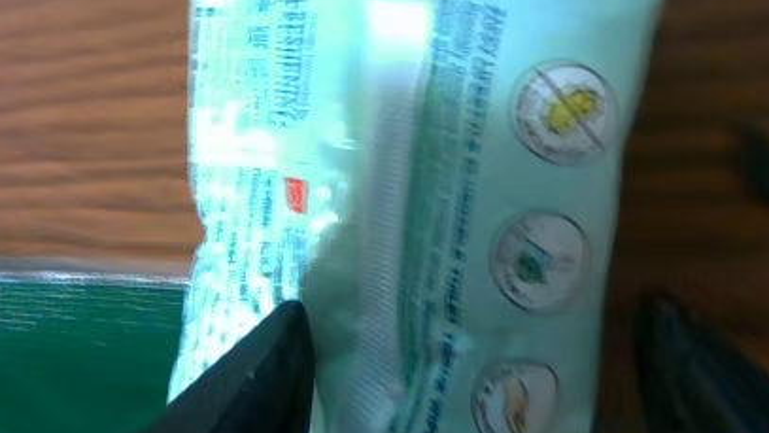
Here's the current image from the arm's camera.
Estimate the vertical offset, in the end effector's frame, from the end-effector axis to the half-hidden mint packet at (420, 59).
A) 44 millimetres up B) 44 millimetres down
A) 44 millimetres up
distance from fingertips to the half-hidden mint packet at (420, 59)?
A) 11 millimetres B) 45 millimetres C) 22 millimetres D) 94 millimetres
B) 45 millimetres
